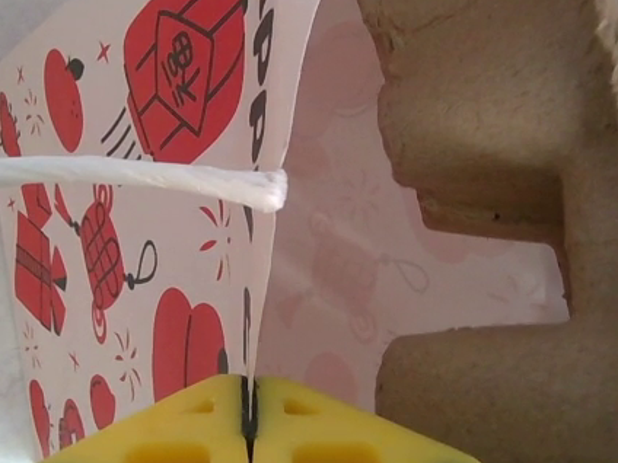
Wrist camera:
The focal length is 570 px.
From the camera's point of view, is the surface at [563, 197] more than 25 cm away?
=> nope
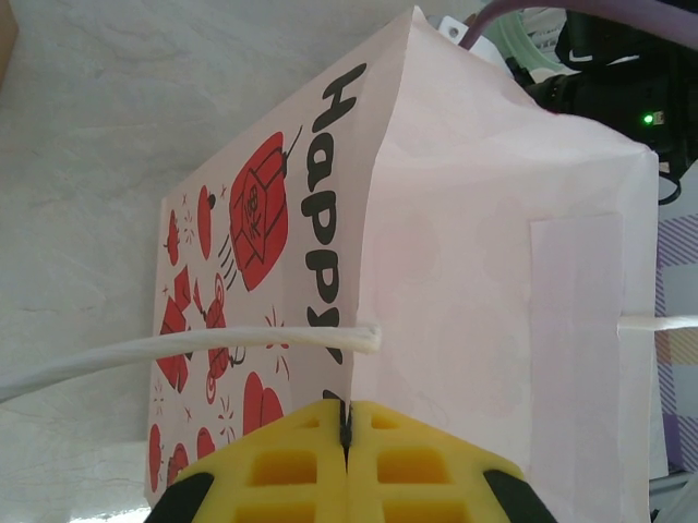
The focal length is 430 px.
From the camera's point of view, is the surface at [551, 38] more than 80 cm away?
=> nope
